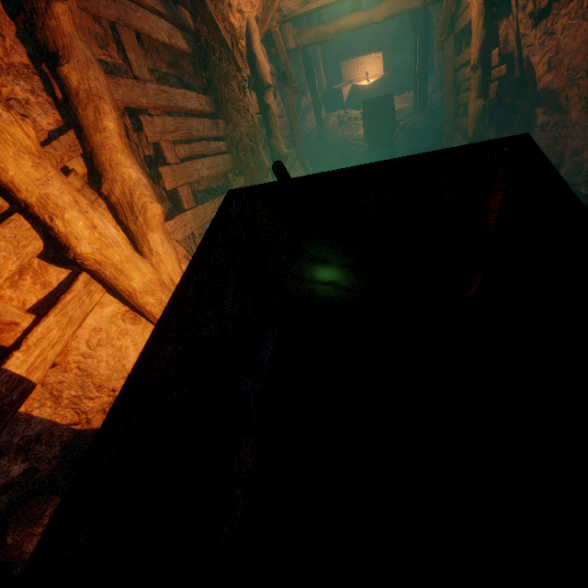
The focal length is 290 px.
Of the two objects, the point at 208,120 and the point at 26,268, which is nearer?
the point at 26,268

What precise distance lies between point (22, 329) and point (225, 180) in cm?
446

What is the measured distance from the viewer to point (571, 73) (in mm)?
4105

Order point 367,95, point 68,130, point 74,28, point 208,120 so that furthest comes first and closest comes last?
point 367,95 → point 208,120 → point 68,130 → point 74,28

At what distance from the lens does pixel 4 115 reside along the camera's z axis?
5.32 ft

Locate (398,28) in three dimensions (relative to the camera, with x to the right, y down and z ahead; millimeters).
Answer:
(5004, -12720, 14109)

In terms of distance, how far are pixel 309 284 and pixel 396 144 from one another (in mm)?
11493

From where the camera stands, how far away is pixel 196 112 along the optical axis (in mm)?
3980

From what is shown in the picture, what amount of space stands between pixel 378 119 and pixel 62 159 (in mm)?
9897

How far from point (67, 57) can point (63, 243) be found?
1.32 metres

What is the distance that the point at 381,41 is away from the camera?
1448cm

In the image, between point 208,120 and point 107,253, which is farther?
point 208,120

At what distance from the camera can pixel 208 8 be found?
12.5 ft

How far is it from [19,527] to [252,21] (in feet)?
26.1

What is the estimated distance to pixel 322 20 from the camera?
1313 centimetres

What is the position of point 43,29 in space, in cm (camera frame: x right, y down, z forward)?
(-171, -181, 201)

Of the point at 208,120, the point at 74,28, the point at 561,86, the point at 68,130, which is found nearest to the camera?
the point at 74,28

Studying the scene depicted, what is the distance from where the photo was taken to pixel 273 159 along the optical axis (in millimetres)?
6891

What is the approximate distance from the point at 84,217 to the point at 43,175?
0.31 meters

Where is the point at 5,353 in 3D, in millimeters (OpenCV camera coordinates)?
(-1962, 402, 1996)

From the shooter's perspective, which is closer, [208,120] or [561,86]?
[208,120]

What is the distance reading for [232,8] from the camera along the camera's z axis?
4.99 m

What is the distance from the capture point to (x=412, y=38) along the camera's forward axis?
566 inches
